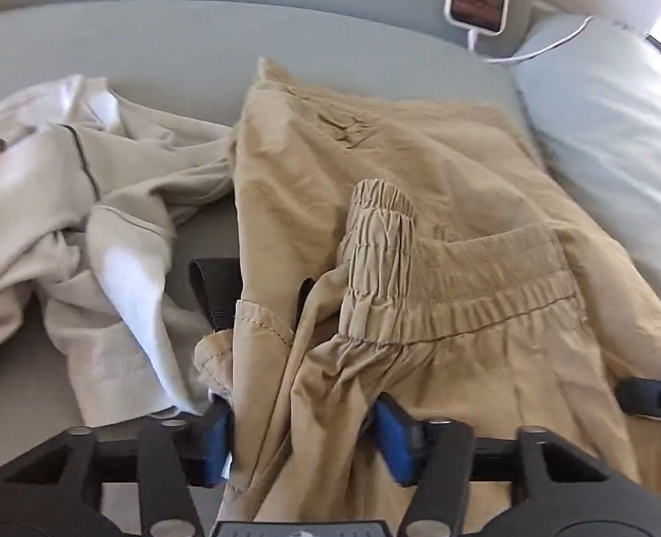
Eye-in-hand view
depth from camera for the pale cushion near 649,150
around 13.9in
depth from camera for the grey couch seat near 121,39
around 14.2in
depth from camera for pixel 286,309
around 5.7in
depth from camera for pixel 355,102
around 11.8in
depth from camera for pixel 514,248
around 7.8in
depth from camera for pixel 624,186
around 13.4in
